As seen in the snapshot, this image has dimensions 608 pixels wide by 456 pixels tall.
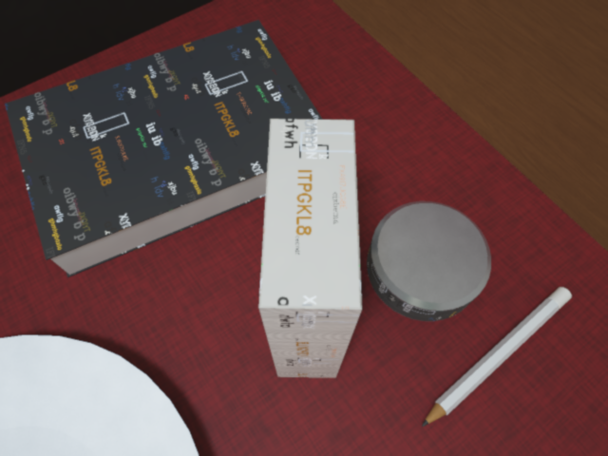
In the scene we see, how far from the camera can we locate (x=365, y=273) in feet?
1.186

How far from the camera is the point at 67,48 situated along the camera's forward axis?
61.6cm

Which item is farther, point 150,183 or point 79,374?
point 150,183

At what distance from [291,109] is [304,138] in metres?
0.180

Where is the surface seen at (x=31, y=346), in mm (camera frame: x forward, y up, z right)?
(314, -79, -182)

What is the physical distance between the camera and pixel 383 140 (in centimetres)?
41.8

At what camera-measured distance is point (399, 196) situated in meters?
0.393

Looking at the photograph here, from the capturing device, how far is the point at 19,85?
2.011 ft

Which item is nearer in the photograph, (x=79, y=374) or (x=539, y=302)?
(x=79, y=374)

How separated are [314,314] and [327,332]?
2.9 cm

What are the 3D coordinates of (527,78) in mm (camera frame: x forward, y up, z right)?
(1308, 416, 621)

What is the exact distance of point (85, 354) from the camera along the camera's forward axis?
31.2 centimetres

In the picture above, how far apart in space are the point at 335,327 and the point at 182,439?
0.148 metres

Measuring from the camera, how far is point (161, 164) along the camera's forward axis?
0.364 m

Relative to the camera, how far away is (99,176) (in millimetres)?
359

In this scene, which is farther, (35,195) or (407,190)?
(407,190)

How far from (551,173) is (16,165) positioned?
115.2cm

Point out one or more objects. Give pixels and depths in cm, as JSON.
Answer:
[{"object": "book", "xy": [153, 144], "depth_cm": 37.2}, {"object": "box", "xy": [311, 246], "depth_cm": 19.4}]
